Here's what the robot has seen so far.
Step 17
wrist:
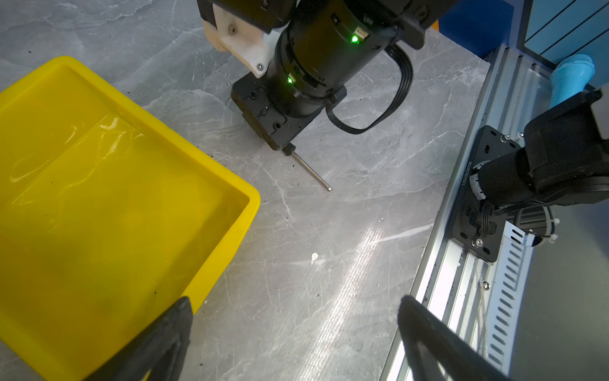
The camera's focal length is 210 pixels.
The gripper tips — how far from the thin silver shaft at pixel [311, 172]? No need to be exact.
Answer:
approximately 20 cm
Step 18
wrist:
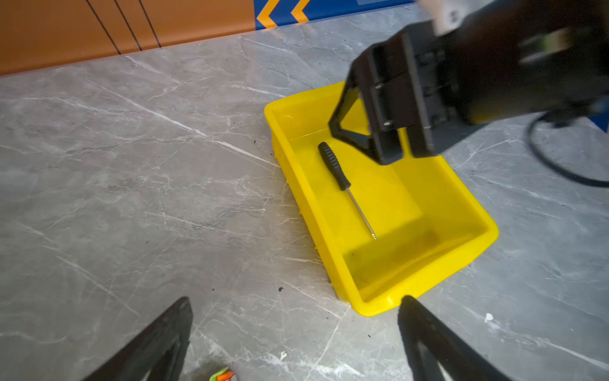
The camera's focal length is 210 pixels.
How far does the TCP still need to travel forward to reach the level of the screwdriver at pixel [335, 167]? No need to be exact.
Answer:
approximately 22 cm
